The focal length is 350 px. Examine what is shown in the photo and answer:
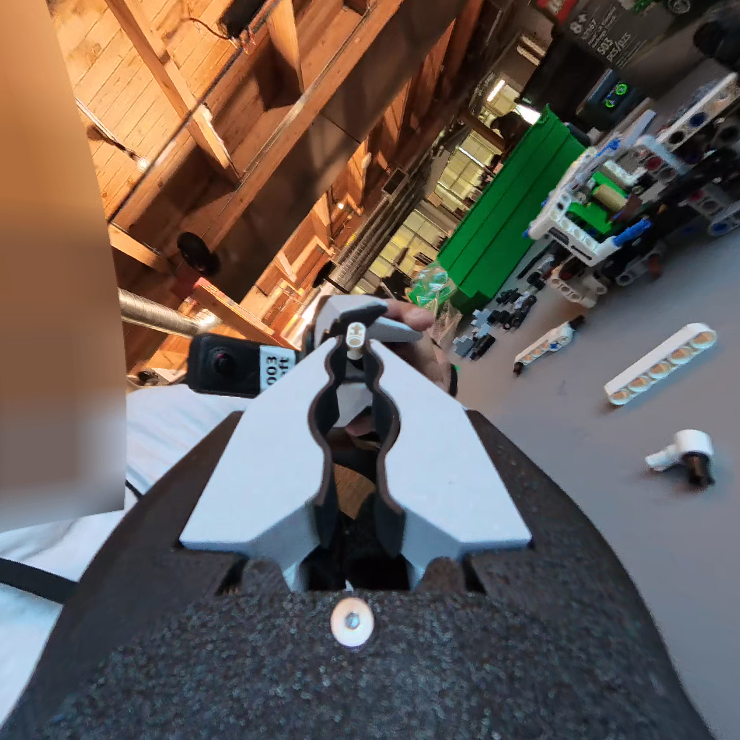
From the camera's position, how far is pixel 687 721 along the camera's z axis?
44 millimetres

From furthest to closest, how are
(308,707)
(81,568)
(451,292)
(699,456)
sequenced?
(451,292) > (81,568) > (699,456) > (308,707)

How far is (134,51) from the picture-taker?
2523 millimetres

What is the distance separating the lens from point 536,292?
0.357 meters

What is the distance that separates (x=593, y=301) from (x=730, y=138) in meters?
0.098

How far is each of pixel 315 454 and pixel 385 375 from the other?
0.038 m

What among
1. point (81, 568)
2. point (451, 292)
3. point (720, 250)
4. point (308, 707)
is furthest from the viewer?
point (451, 292)

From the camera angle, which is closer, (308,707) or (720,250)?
(308,707)

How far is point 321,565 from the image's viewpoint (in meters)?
0.117

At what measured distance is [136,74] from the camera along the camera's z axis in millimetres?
2623

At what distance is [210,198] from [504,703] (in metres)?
4.713

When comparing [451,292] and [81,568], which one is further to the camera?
[451,292]

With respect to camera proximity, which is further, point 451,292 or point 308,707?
point 451,292

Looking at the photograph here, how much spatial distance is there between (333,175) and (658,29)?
14.341ft

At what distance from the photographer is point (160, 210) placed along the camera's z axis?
3.582 metres

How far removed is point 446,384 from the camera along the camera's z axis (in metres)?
0.253

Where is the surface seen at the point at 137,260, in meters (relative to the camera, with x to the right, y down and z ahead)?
(-2.426, -1.135, 3.603)

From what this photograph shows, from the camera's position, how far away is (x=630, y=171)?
14.05 inches

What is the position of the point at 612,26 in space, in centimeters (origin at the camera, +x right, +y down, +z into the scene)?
(26.0, -36.9, 39.9)

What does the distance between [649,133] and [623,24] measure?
120mm

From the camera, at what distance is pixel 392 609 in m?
0.050

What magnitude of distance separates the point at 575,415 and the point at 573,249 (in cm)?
9.2

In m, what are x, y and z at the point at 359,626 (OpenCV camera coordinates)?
(-0.002, 0.038, 0.051)
